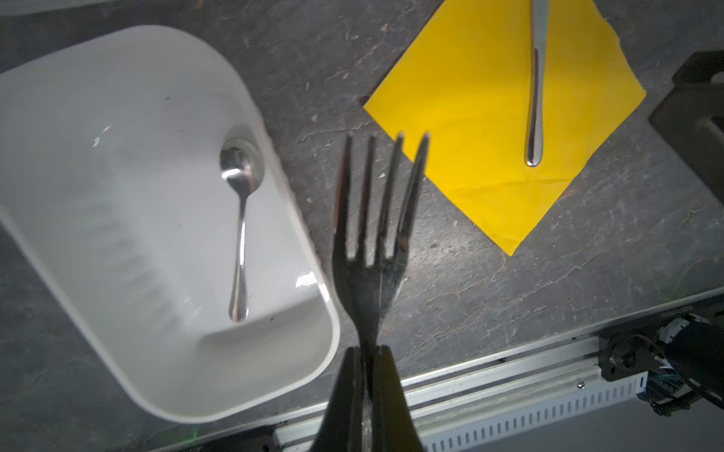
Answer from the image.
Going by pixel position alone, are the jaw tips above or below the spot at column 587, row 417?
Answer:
Above.
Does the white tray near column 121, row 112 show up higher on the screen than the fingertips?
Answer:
Yep.
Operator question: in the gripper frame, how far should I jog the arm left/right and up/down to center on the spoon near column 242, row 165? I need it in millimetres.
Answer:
Left: 104 mm, then up: 29 mm.
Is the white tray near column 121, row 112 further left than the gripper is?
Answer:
Yep.
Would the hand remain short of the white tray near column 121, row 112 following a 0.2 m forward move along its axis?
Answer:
Nope.
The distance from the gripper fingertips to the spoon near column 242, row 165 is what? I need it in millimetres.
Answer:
186 mm.
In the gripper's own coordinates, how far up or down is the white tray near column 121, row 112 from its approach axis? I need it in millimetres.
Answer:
Up: 69 mm.
